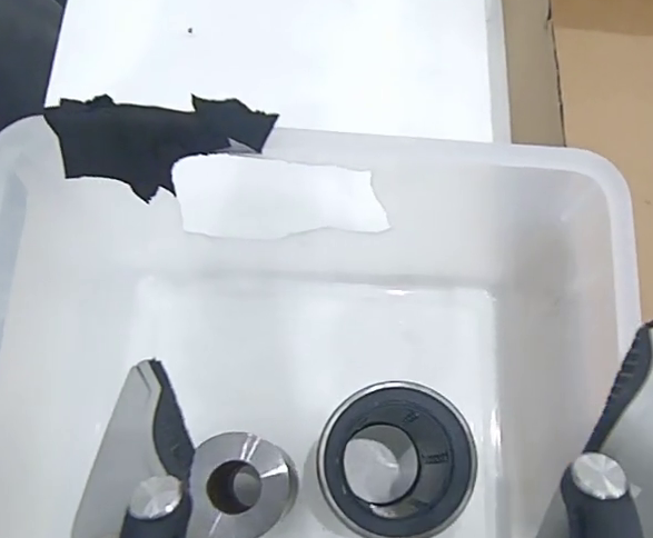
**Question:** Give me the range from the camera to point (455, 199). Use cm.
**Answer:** 19.1 centimeters

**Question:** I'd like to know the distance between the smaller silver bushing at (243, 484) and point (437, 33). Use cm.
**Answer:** 26.1 centimeters

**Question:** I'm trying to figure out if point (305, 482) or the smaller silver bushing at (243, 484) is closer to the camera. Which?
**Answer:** the smaller silver bushing at (243, 484)

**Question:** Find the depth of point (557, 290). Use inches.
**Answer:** 7.7 inches

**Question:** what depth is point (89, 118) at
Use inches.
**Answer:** 6.7 inches

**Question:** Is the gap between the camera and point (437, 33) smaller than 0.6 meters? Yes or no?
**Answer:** yes

